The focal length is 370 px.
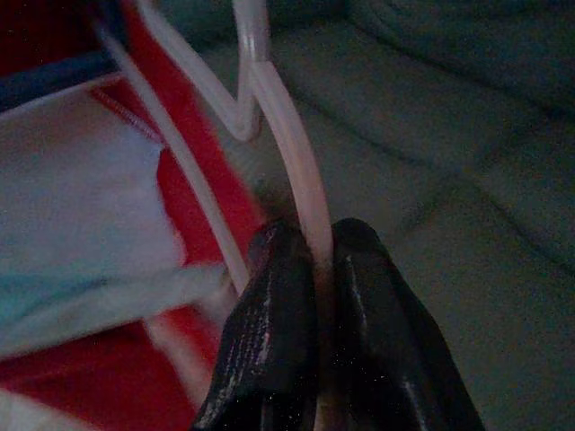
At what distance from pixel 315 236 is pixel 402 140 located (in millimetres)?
453

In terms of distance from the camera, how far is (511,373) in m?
0.315

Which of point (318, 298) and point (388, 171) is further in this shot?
point (388, 171)

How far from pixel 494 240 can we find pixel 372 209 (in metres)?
0.134

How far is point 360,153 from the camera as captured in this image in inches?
18.61

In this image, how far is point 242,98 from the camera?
0.311ft

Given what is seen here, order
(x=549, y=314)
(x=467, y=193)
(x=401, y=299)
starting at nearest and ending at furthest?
(x=401, y=299), (x=549, y=314), (x=467, y=193)

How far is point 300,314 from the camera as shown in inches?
2.42

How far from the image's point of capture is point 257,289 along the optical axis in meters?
0.066

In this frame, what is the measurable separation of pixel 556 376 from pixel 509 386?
4.0 cm

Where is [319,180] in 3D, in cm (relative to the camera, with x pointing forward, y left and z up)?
(7.9, -0.7, 0.7)

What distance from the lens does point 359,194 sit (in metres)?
0.425

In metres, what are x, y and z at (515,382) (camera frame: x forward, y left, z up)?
(0.311, -0.197, -0.146)

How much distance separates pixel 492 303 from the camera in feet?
1.143

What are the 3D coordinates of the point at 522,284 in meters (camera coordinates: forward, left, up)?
(0.361, -0.236, -0.072)

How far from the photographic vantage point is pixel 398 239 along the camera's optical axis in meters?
0.389

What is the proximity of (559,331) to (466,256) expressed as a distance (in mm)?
100

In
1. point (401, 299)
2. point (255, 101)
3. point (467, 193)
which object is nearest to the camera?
point (401, 299)

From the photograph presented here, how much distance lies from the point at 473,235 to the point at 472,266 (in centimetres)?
4.0

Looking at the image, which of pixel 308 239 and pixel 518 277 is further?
pixel 518 277

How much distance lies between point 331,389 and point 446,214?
1.241ft

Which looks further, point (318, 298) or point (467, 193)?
point (467, 193)

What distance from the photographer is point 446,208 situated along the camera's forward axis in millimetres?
415
